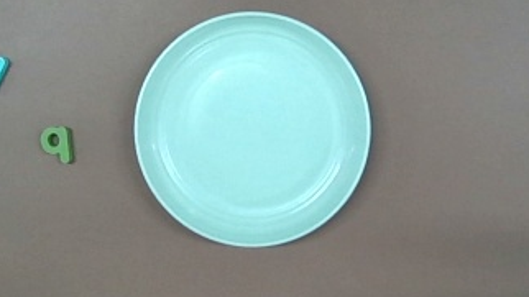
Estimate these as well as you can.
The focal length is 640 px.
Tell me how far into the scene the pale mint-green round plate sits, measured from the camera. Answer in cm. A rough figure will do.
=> The camera is 56 centimetres from the pale mint-green round plate.
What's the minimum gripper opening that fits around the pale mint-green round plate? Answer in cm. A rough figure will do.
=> 20 centimetres wide.
